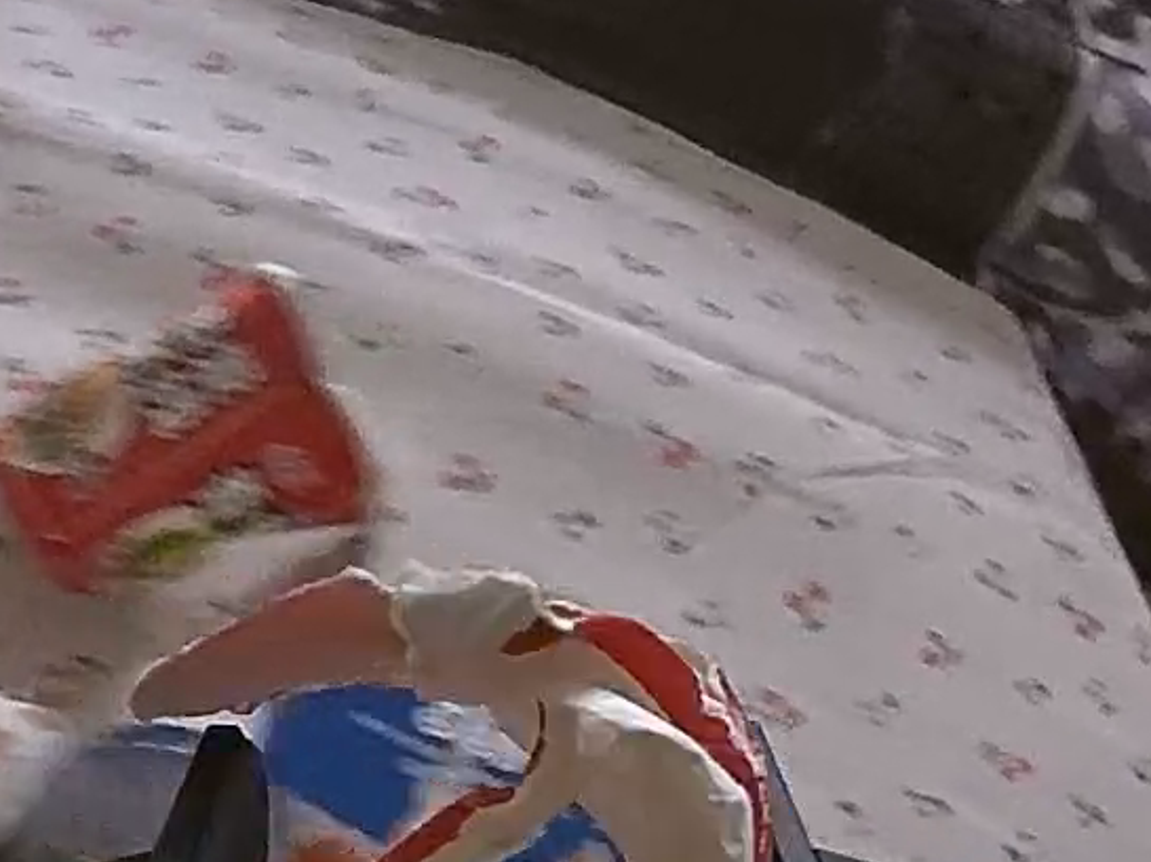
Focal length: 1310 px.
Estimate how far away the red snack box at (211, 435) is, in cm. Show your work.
Physical size: about 8.3 cm
Edge pixels: (14, 525), (325, 384)
Apparent size = sqrt((325 - 14)^2 + (525 - 384)^2) = 341 px
Distance = focal length * physical size / apparent size = 1310 * 8.3 / 341 = 31.9 cm
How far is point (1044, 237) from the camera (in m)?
0.548
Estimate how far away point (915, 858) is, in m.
0.330
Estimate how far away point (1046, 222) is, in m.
0.544
